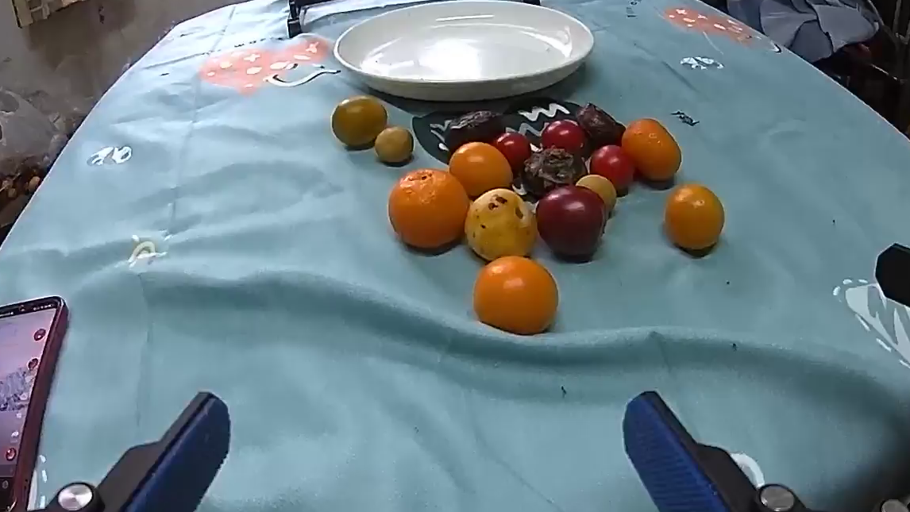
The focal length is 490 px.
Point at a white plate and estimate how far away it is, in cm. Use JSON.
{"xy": [457, 48], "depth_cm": 48.8}
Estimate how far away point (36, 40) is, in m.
1.020
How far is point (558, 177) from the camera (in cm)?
29.2
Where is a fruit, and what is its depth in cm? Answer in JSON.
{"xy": [514, 291], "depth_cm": 21.4}
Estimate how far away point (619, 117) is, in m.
0.371
